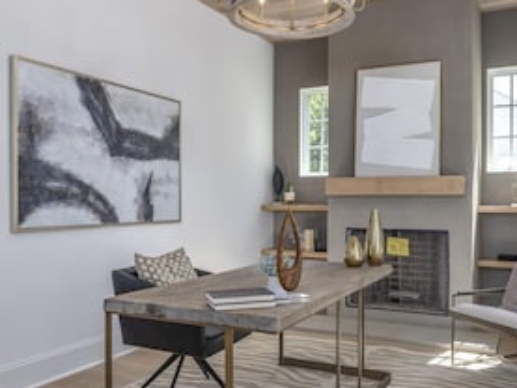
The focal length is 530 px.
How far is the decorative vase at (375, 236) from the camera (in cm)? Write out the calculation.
Edge pixels: (375, 207), (375, 266)
Real size ≈ 34.2 cm
Size in pixels = 266 − 207 = 59 px
Distance from the camera = focal length × real size ÷ size in pixels = 530 × 34.2 ÷ 59 = 307.2 cm
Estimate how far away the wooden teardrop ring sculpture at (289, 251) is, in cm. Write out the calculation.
Edge pixels: (288, 209), (290, 291)
Real size ≈ 35.3 cm
Size in pixels = √((290 − 288)² + (291 − 209)²) = 82 px
Distance from the camera = focal length × real size ÷ size in pixels = 530 × 35.3 ÷ 82 = 228.2 cm
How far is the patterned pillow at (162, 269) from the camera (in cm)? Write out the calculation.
Edge pixels: (135, 271), (193, 263)
Real size ≈ 34.8 cm
Size in pixels = √((193 − 135)² + (271 − 263)²) = 59 px
Distance from the camera = focal length × real size ÷ size in pixels = 530 × 34.8 ÷ 59 = 312.6 cm
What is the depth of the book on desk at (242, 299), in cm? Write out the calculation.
Edge pixels: (206, 301), (277, 296)
Real size ≈ 26.5 cm
Size in pixels = √((277 − 206)² + (301 − 296)²) = 71 px
Distance from the camera = focal length × real size ÷ size in pixels = 530 × 26.5 ÷ 71 = 197.8 cm
